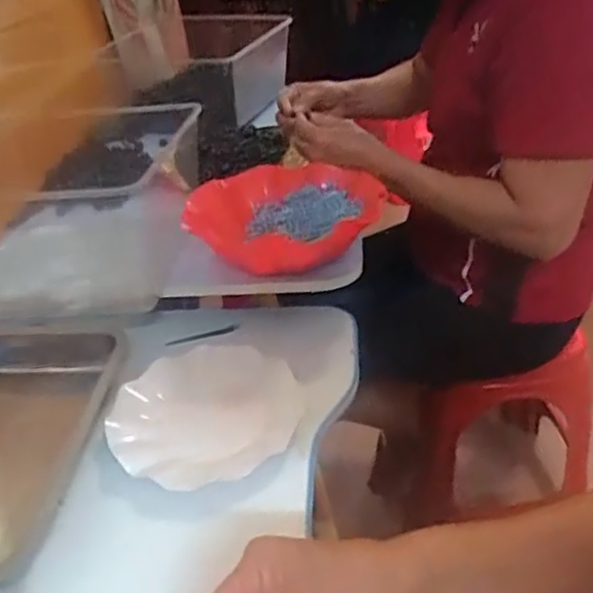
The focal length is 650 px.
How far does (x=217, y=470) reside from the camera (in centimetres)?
56.2

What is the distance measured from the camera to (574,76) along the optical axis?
76.8cm

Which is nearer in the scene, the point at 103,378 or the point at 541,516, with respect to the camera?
the point at 541,516

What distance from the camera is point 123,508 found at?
1.747 feet

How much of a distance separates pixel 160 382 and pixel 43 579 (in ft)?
0.708

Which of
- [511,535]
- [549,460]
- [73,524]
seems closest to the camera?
[511,535]

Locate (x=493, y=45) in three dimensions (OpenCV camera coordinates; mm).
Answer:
(230, -294, 762)

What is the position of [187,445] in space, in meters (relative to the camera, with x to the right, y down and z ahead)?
(-0.100, 0.137, 0.592)

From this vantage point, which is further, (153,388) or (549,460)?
(549,460)

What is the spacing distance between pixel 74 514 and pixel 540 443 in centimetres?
116.7

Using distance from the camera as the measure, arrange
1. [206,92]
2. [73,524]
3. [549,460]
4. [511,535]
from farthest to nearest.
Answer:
[549,460], [206,92], [73,524], [511,535]

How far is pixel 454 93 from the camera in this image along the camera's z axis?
0.919 m

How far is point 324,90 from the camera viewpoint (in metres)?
1.056

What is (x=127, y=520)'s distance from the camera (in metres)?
0.525

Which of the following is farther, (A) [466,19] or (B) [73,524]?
(A) [466,19]

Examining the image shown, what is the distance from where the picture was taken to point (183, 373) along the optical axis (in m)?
0.668

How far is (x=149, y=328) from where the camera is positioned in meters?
0.748

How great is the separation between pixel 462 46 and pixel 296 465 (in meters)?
0.603

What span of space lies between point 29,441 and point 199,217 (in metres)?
0.315

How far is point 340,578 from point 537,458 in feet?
3.955

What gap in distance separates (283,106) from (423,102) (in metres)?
0.365

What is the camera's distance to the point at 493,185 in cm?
84.3

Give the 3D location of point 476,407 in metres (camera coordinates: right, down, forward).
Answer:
(0.289, 0.178, 1.041)
